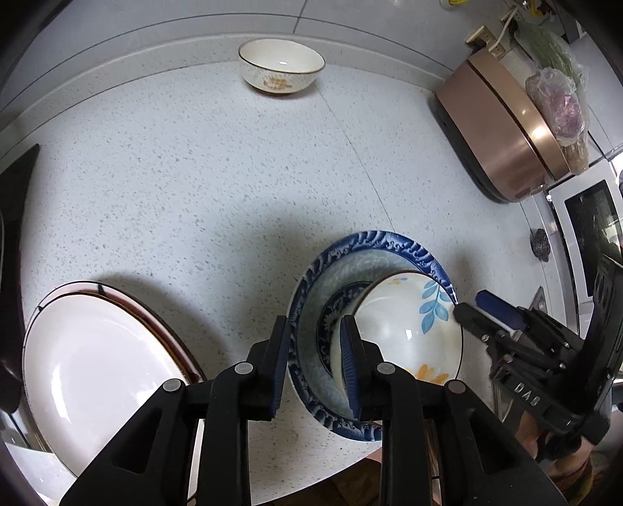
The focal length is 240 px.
Input: Depth of the spot at pixel (449, 387) from the viewer?
A. 4.1 cm B. 6.5 cm
Output: B
Input: I'm wondering how far the spot at pixel (213, 421) is from the spot at pixel (136, 217).
A. 54.7 cm B. 34.7 cm C. 22.1 cm
Output: C
Input: For this image, determine the depth of the spot at pixel (213, 421).
A. 2.7 cm B. 5.2 cm C. 10.0 cm
Output: B
Input: How far is the spot at pixel (322, 240) located from the spot at pixel (449, 387)?
A. 19.5 cm B. 12.6 cm
Output: A
Input: Give the depth of the spot at pixel (322, 240) relative to the camera.
A. 12.4 cm B. 24.5 cm C. 48.2 cm D. 94.9 cm
Output: B
Input: Tell me the distance from the viewpoint to the spot at pixel (232, 281).
A. 14.2 cm B. 20.6 cm
Output: B
